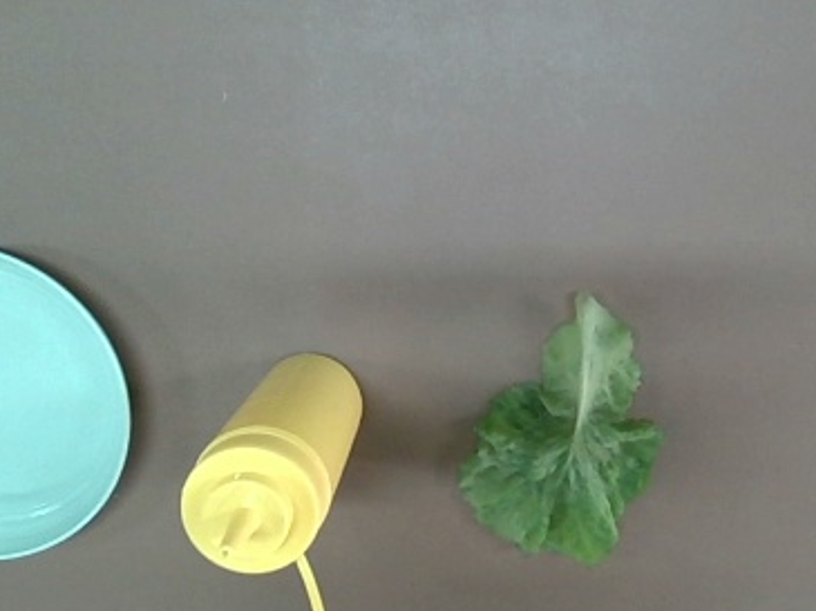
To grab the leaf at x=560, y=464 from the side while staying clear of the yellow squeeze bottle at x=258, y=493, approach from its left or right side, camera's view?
right
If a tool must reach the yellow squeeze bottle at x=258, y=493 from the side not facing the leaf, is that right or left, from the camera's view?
left
